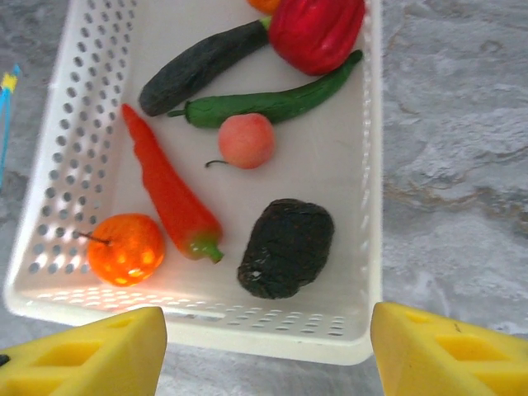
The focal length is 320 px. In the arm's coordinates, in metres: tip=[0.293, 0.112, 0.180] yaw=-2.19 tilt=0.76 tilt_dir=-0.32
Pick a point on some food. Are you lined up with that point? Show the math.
Food: pixel (289, 247)
Spot straight below the gripper: (326, 301)
Error right in the image ≈ -0.015 m
Error up in the image ≈ 0.035 m
Image right, in the arm's axes = (cos(yaw), sin(yaw)) = (cos(-2.19), sin(-2.19)) = (-0.580, -0.814)
Image up, in the arm's axes = (-sin(yaw), cos(yaw)) = (0.814, -0.580)
Move = error right · image right + error up · image up = -0.015 · (-0.580, -0.814) + 0.035 · (0.814, -0.580) = (0.037, -0.008) m
New position = tip + move = (0.293, 0.112) + (0.037, -0.008) = (0.330, 0.104) m
Length of the move = √(0.037² + (-0.008)²) = 0.038 m
Lined up (within 0.02 m)? 0.038 ≥ 0.02, so no
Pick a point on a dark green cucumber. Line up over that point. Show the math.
Dark green cucumber: pixel (195, 68)
Spot straight below the gripper: (326, 301)
Error right in the image ≈ -0.098 m
Error up in the image ≈ 0.201 m
Image right, in the arm's axes = (cos(yaw), sin(yaw)) = (cos(-2.19), sin(-2.19)) = (-0.580, -0.814)
Image up, in the arm's axes = (-sin(yaw), cos(yaw)) = (0.814, -0.580)
Move = error right · image right + error up · image up = -0.098 · (-0.580, -0.814) + 0.201 · (0.814, -0.580) = (0.220, -0.037) m
New position = tip + move = (0.293, 0.112) + (0.220, -0.037) = (0.513, 0.075) m
Length of the move = √(0.220² + (-0.037)²) = 0.223 m
Lined up to begin with (within 0.02 m)? 0.223 ≥ 0.02, so no
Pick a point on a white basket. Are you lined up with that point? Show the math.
White basket: pixel (118, 41)
Spot straight below the gripper: (326, 301)
Error right in the image ≈ -0.184 m
Error up in the image ≈ 0.251 m
Image right, in the arm's axes = (cos(yaw), sin(yaw)) = (cos(-2.19), sin(-2.19)) = (-0.580, -0.814)
Image up, in the arm's axes = (-sin(yaw), cos(yaw)) = (0.814, -0.580)
Move = error right · image right + error up · image up = -0.184 · (-0.580, -0.814) + 0.251 · (0.814, -0.580) = (0.311, 0.004) m
New position = tip + move = (0.293, 0.112) + (0.311, 0.004) = (0.604, 0.116) m
Length of the move = √(0.311² + 0.004²) = 0.311 m
Lined up (within 0.02 m)? 0.311 ≥ 0.02, so no
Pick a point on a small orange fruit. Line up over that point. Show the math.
Small orange fruit: pixel (127, 243)
Spot straight below the gripper: (326, 301)
Error right in the image ≈ -0.147 m
Error up in the image ≈ 0.045 m
Image right, in the arm's axes = (cos(yaw), sin(yaw)) = (cos(-2.19), sin(-2.19)) = (-0.580, -0.814)
Image up, in the arm's axes = (-sin(yaw), cos(yaw)) = (0.814, -0.580)
Move = error right · image right + error up · image up = -0.147 · (-0.580, -0.814) + 0.045 · (0.814, -0.580) = (0.122, 0.094) m
New position = tip + move = (0.293, 0.112) + (0.122, 0.094) = (0.415, 0.206) m
Length of the move = √(0.122² + 0.094²) = 0.154 m
Lined up to begin with (within 0.02 m)? 0.154 ≥ 0.02, so no
